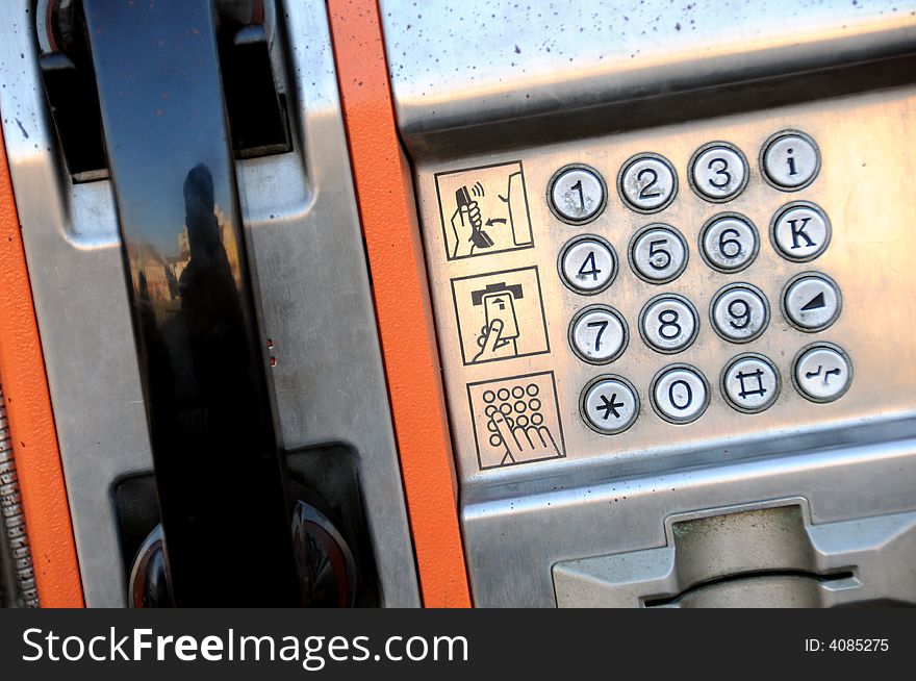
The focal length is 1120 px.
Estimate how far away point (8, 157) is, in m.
0.278
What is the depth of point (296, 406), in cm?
28.4
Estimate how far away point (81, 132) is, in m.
0.277
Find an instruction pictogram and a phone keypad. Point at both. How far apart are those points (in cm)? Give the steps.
Instruction pictogram: pixel (500, 316), depth ≈ 29.5 cm
Phone keypad: pixel (723, 305), depth ≈ 29.2 cm
Difference in the image plane ≈ 5.8 cm
Depth difference = 29.5 − 29.2 = 0.3 cm
Total distance = √(difference in the image plane² + depth difference²) = √(5.8² + 0.3²) = 5.8 cm
